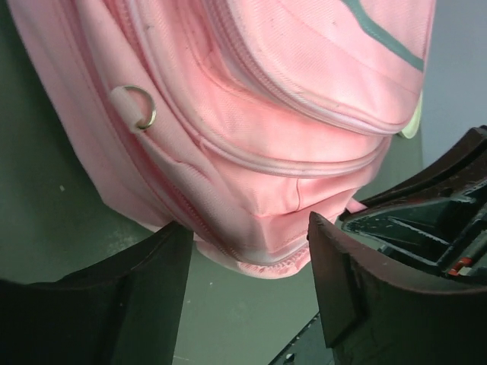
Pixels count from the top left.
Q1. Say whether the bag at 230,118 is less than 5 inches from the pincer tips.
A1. Yes.

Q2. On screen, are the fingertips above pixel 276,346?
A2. Yes.

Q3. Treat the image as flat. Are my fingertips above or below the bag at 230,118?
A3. Below.

